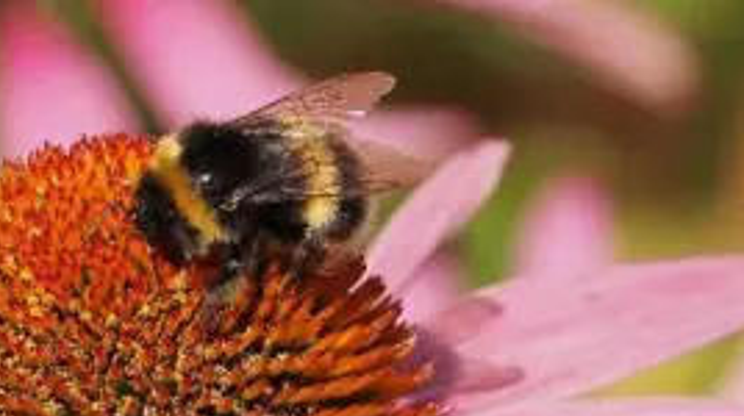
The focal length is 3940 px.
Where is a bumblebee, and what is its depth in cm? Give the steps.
Position in the image: (270, 181)
Endpoints: (142, 231), (395, 151)
Apparent size = √((395 - 142)² + (231 - 151)²) = 265 px
Real size ≈ 1.6 cm
Distance from the camera = focal length × real size / apparent size = 3940 × 1.6 / 265 = 23.8 cm
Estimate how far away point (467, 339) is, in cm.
25.0
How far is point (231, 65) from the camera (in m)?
0.331
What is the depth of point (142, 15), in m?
0.341
